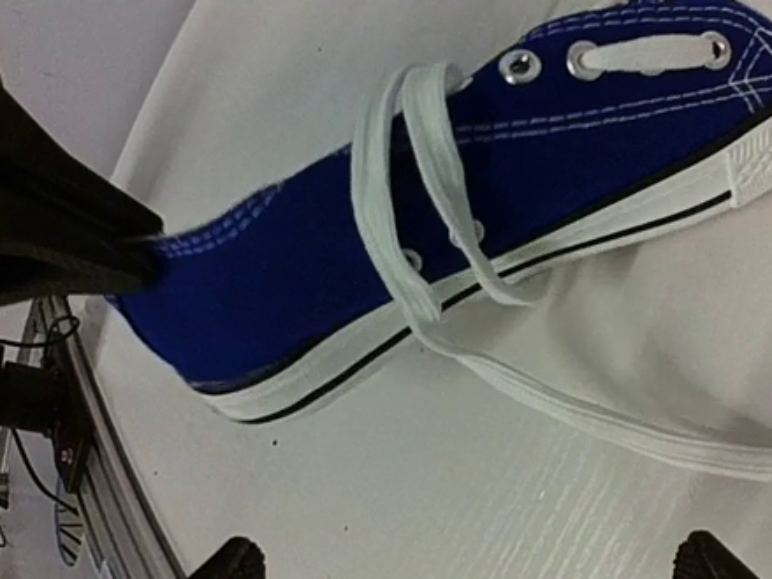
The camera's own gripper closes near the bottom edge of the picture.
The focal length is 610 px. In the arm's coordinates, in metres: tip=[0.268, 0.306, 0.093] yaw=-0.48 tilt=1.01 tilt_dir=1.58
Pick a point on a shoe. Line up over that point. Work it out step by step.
Shoe: pixel (502, 180)
Where the gripper would land: (667, 525)
Gap right in the picture ≈ -0.007 m
Gap up in the picture ≈ 0.083 m
Picture right, in the arm's axes = (cos(yaw), sin(yaw)) = (cos(-0.48), sin(-0.48)) = (0.887, -0.462)
Picture up, in the arm's axes = (-sin(yaw), cos(yaw)) = (0.462, 0.887)
Move = gap right × picture right + gap up × picture up = -0.007 × (0.887, -0.462) + 0.083 × (0.462, 0.887) = (0.032, 0.077) m
Target = tip + move = (0.268, 0.306) + (0.032, 0.077) = (0.300, 0.383) m
Length of the move = √(0.032² + 0.077²) = 0.083 m
Lined up to begin with (within 0.02 m)? 0.083 ≥ 0.02, so no
